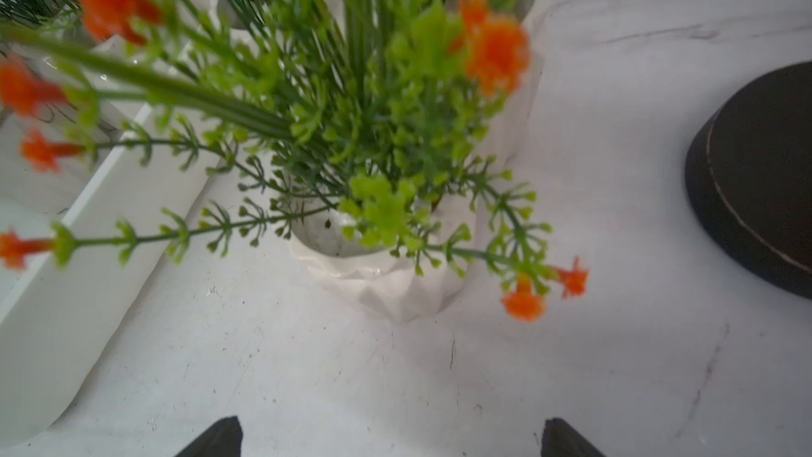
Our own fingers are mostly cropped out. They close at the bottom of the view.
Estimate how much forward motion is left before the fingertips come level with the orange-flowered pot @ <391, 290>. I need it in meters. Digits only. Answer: 0.041
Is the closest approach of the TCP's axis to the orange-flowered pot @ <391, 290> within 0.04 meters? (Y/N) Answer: Y
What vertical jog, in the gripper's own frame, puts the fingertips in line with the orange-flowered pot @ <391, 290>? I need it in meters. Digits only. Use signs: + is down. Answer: -0.024
